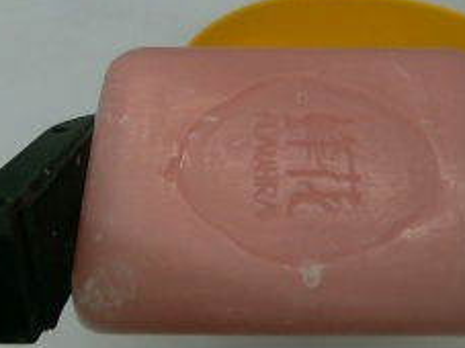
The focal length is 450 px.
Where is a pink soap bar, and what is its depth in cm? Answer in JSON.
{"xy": [304, 205], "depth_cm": 7.3}
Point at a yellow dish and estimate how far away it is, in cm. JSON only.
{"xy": [322, 19], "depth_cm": 16.0}
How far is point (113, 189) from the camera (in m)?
0.076
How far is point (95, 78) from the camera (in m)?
0.223
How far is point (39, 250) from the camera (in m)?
0.069
